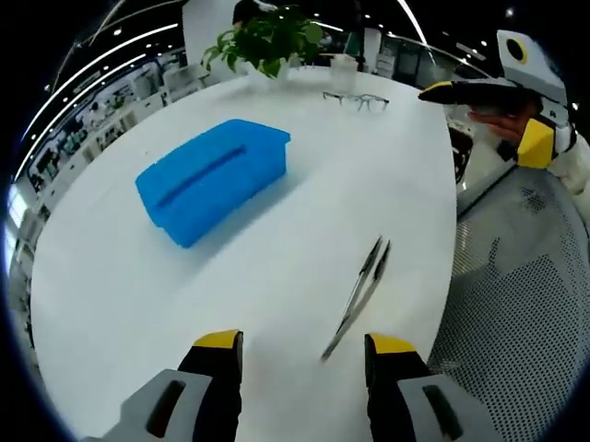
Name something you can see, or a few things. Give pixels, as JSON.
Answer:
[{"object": "blue container", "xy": [213, 176]}]

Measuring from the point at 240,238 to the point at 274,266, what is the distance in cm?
4.6

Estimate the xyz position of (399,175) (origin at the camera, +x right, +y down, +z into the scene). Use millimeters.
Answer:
(133, -89, 243)

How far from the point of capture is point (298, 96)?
1.492ft

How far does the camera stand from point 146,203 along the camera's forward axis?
14.7 centimetres

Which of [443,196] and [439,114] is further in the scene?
[439,114]

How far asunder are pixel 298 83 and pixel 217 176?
69.5 cm

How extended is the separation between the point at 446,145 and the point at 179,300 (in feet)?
1.824

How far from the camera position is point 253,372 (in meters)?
0.115

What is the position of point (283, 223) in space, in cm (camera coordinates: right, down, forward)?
(-2.2, -1.5, 19.1)

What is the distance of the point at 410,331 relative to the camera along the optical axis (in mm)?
132

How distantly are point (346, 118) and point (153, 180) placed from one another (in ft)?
1.231

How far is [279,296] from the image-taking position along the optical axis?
0.495ft

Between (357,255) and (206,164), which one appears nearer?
(357,255)

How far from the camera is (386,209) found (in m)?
0.205

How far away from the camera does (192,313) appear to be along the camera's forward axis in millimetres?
137

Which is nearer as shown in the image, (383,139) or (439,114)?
(383,139)

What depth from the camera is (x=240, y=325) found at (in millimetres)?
136
